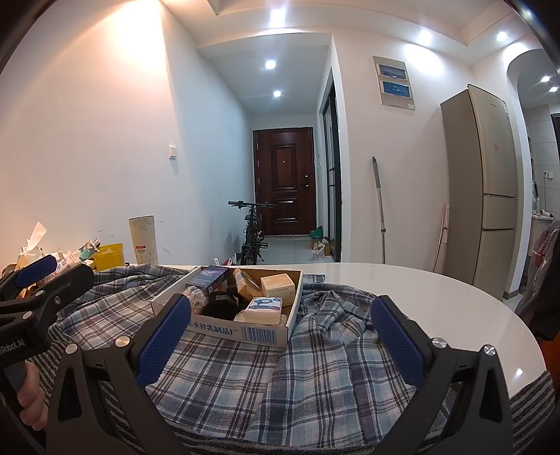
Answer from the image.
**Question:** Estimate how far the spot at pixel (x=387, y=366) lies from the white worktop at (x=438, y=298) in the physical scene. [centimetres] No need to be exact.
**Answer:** 24 centimetres.

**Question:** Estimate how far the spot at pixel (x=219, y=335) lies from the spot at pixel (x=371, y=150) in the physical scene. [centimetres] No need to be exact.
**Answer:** 159 centimetres.

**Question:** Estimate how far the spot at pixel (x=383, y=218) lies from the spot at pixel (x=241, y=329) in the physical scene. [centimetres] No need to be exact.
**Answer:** 152 centimetres.

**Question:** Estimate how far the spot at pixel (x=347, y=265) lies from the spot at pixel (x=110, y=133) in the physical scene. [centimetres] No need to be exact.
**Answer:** 117 centimetres.

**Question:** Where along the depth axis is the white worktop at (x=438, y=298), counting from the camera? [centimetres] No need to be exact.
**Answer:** 34 centimetres.

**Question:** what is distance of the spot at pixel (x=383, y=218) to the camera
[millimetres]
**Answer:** 1511 millimetres.

